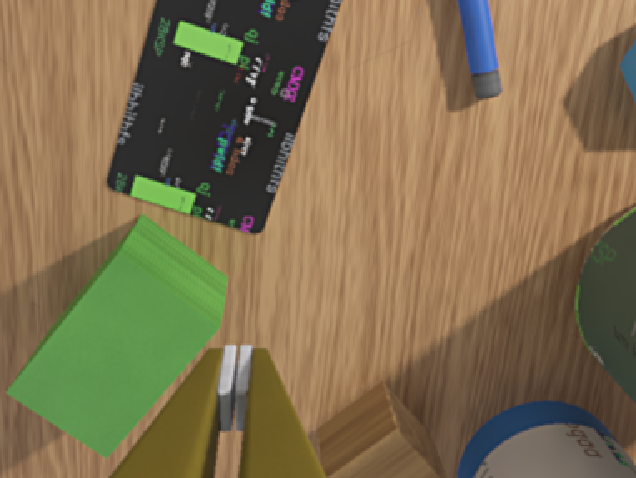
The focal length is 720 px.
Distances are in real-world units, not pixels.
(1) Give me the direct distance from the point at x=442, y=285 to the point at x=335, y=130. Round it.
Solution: 7 centimeters.
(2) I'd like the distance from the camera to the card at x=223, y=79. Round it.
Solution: 22 centimeters.
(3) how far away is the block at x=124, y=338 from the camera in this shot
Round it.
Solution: 21 centimeters.
